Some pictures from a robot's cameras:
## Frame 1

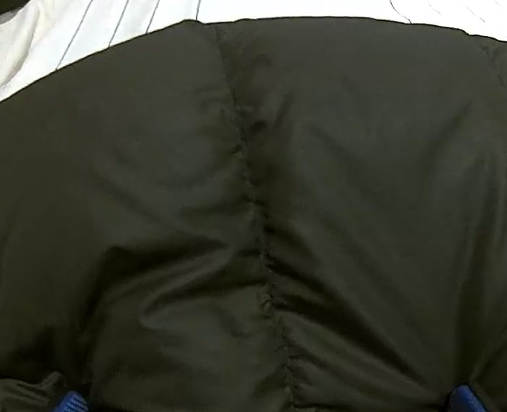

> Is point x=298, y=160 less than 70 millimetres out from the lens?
no
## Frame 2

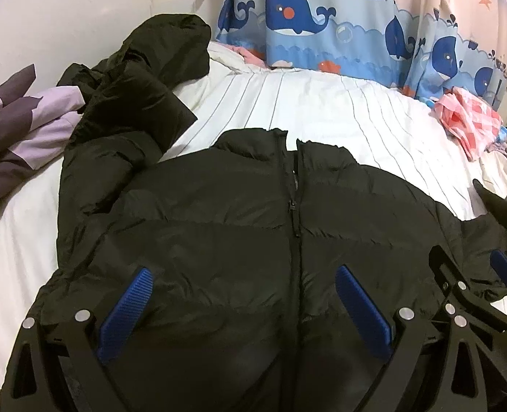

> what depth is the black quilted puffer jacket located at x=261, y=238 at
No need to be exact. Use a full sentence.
The distance between the lens and the black quilted puffer jacket located at x=261, y=238 is 244 millimetres.
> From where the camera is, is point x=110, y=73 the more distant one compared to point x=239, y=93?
no
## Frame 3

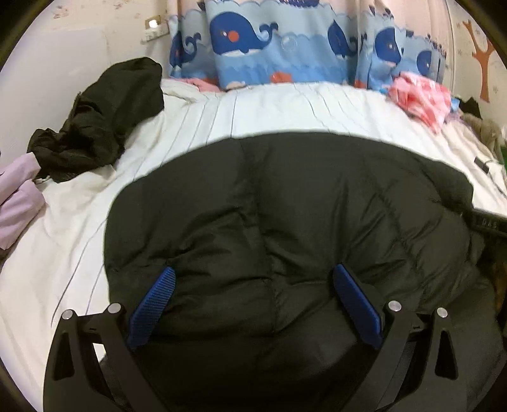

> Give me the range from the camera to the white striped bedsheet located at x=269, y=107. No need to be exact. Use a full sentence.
In camera coordinates, the white striped bedsheet located at x=269, y=107 has a depth of 543 millimetres.
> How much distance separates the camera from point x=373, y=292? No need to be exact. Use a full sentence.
Seen from the camera, point x=373, y=292 lies at a depth of 79 millimetres.
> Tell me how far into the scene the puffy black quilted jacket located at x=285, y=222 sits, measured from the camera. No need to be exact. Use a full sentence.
Along the camera's viewing axis, the puffy black quilted jacket located at x=285, y=222 is 130 millimetres out.
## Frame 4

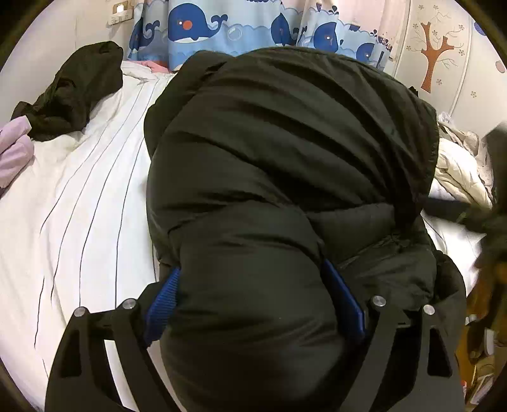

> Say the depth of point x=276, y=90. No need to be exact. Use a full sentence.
Along the camera's viewing axis, point x=276, y=90 is 115 millimetres out.
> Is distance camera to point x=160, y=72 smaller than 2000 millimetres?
yes
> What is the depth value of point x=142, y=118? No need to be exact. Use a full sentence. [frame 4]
The z-distance from the camera to point x=142, y=118 is 477 millimetres.
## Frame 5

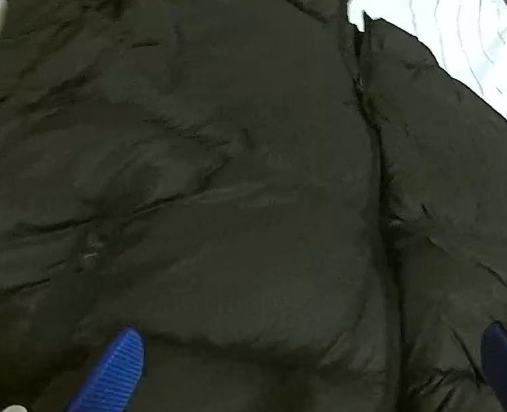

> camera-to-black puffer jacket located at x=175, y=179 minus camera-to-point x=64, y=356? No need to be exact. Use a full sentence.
Subtracting the depth of point x=64, y=356 from that of the black puffer jacket located at x=175, y=179 gives 67 millimetres.
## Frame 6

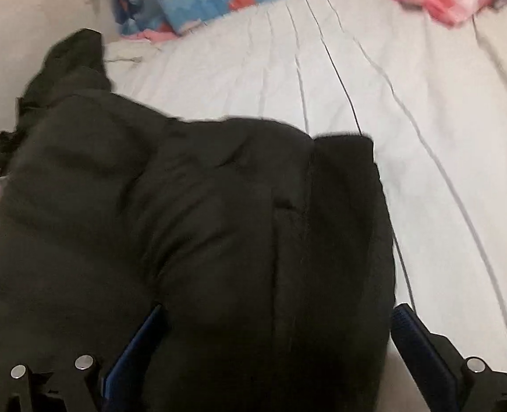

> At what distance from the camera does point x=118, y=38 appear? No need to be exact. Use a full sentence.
The camera sees point x=118, y=38 at a depth of 870 millimetres.
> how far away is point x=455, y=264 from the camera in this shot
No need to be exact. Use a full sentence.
Looking through the camera, point x=455, y=264 is about 135 millimetres away.
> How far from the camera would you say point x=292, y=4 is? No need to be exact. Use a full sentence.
The depth of point x=292, y=4 is 635 millimetres.
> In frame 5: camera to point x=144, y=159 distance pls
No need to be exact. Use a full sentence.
Along the camera's viewing axis, point x=144, y=159 is 213 millimetres out.
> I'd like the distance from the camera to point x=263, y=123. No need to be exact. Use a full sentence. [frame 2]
In camera coordinates, point x=263, y=123 has a depth of 537 millimetres.
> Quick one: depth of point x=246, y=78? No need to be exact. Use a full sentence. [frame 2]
Point x=246, y=78 appears at a camera distance of 704 millimetres.
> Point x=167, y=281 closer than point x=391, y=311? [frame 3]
no
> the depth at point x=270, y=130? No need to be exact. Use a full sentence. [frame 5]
The distance between the lens and point x=270, y=130 is 281 millimetres.
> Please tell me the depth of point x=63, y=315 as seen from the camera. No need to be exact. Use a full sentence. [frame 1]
The picture puts point x=63, y=315 at a depth of 123 millimetres.
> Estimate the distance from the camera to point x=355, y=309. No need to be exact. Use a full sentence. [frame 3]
Point x=355, y=309 appears at a camera distance of 80 millimetres.
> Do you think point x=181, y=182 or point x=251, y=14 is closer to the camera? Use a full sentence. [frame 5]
Weighing point x=181, y=182 against point x=251, y=14 for camera distance, the nearer is point x=181, y=182.
